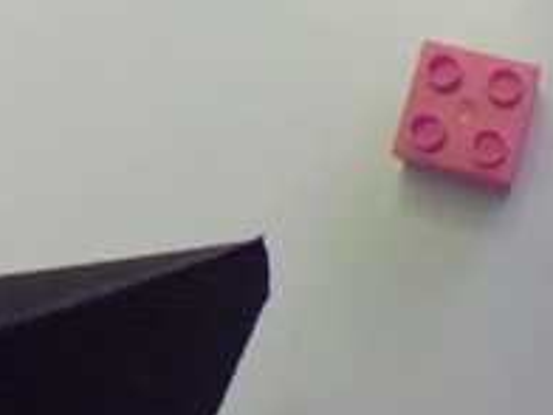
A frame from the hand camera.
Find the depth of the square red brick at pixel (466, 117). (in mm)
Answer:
Maybe 152 mm.
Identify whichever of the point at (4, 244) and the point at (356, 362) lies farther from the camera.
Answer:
That's the point at (4, 244).
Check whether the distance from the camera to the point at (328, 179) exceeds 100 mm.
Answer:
Yes
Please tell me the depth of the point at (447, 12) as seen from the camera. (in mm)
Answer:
Close to 175 mm.
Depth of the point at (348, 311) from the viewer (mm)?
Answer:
Approximately 180 mm.
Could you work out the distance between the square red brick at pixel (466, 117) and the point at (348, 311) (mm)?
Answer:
65 mm
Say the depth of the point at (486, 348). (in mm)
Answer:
The point at (486, 348) sits about 165 mm away.
